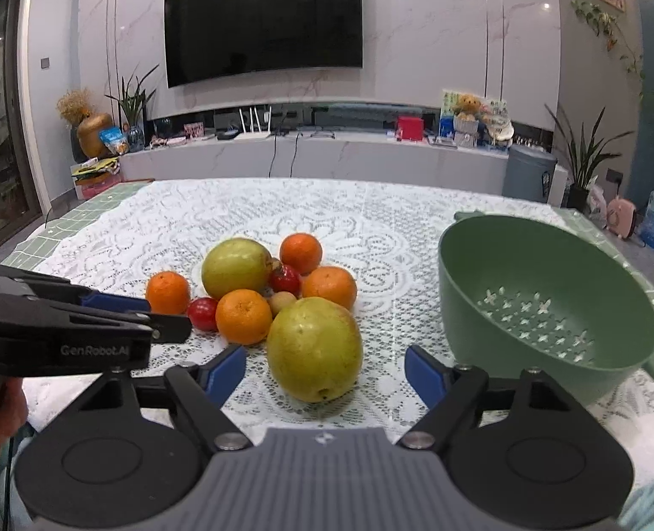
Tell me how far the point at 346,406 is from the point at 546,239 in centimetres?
24.8

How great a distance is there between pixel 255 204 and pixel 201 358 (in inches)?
13.19

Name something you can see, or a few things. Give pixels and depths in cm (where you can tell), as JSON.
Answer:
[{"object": "white lace cloth", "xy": [203, 217]}, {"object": "small tan fruit", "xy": [282, 303]}, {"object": "green colander bowl", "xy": [543, 302], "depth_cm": 27.6}]

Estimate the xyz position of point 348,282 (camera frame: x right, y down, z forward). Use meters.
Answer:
(0.018, 0.014, 0.271)

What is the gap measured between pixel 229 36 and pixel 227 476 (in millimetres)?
2044

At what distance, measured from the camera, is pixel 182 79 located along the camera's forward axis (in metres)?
1.623

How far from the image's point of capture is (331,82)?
161.8 centimetres

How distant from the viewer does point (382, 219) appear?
46.1 centimetres

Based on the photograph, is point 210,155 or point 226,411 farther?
point 210,155

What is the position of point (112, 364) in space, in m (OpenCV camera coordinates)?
(-0.086, 0.039, 0.103)

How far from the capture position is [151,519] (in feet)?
0.100

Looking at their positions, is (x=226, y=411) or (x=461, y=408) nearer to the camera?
(x=461, y=408)

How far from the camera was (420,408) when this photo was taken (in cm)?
19.9

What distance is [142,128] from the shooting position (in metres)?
1.881

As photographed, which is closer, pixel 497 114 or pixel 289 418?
pixel 289 418

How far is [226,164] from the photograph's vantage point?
5.635 ft

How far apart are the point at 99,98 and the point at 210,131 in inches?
44.53

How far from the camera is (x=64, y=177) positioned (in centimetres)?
198.8
